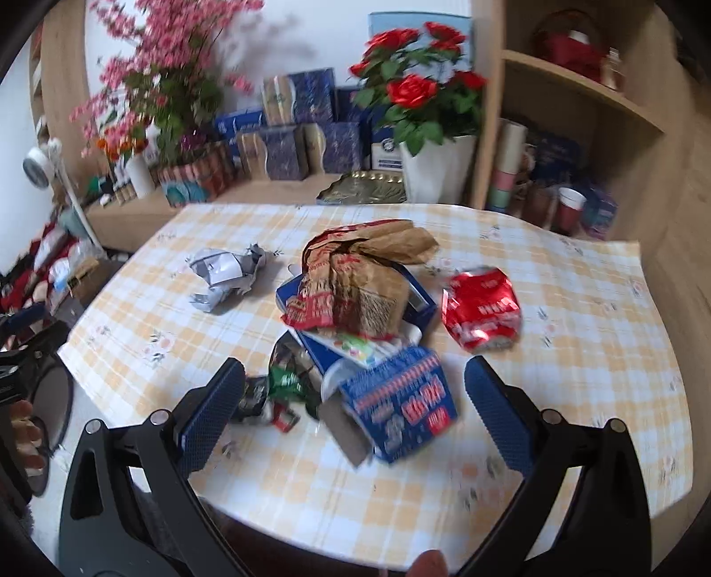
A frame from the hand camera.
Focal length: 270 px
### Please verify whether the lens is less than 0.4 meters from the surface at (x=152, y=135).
No.

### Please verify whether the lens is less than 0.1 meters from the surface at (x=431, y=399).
No.

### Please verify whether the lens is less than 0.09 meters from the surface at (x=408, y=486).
No.

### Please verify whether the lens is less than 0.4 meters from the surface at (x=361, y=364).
Yes.

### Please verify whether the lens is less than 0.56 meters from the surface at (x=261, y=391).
Yes.

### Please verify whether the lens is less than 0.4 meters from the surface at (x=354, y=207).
No.

